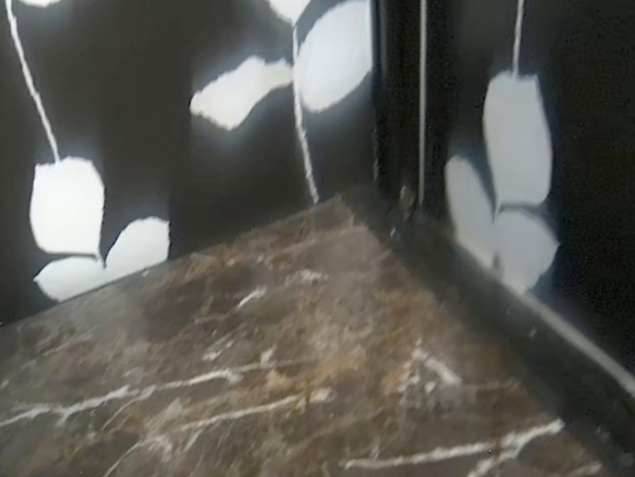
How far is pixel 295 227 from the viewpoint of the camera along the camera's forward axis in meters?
0.593

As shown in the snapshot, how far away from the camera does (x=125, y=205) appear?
0.571 m

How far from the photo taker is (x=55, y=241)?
1.830ft

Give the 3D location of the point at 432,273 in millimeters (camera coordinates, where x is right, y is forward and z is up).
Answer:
(78, 518, -29)

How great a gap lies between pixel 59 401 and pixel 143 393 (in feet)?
0.231

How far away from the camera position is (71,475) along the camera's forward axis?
380mm

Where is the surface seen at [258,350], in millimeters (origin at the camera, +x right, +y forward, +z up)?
(-44, 465, -76)

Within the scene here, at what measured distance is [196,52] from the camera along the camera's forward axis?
0.542 m

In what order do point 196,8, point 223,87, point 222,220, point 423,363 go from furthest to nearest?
point 222,220, point 223,87, point 196,8, point 423,363

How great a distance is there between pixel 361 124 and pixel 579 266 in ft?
0.724

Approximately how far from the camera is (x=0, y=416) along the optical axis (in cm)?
43.3

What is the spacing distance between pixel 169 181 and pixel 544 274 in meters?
0.304

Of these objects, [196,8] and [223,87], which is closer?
[196,8]

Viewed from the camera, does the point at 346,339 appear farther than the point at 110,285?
No

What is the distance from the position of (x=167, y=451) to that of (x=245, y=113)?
0.299m

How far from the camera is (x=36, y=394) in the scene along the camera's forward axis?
0.448 metres

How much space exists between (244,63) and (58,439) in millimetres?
330

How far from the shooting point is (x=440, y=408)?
16.01 inches

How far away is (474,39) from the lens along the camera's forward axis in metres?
0.550

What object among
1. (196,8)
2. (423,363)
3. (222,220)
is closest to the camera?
(423,363)

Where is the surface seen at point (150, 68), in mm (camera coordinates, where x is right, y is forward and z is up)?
(-139, 530, 130)

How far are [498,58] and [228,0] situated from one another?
0.654 feet

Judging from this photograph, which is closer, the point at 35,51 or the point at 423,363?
the point at 423,363
